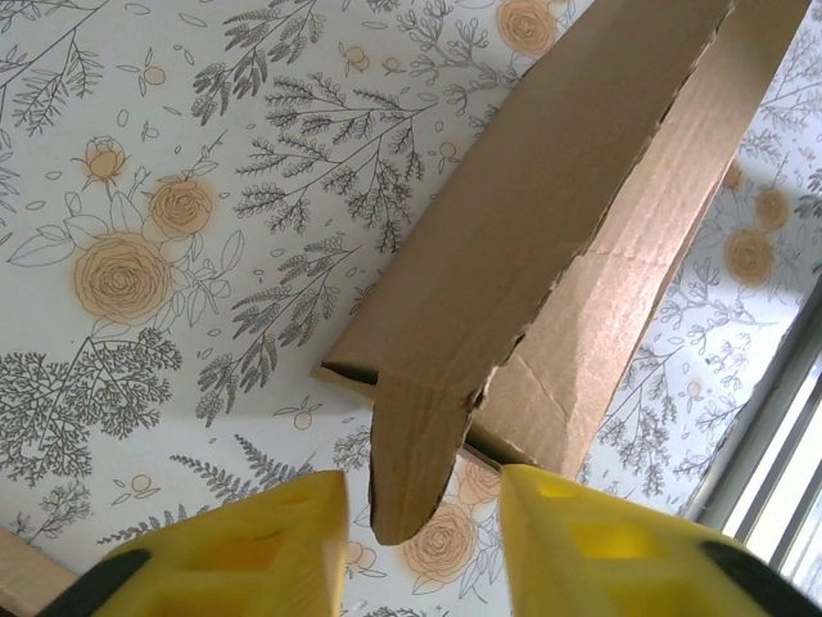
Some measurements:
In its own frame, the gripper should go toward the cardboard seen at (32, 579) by 14.6 cm to the left and 10.1 cm down.
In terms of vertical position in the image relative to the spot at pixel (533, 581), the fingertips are further up.
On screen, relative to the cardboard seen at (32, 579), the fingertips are higher.
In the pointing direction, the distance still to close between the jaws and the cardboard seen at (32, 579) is 5.4 cm.
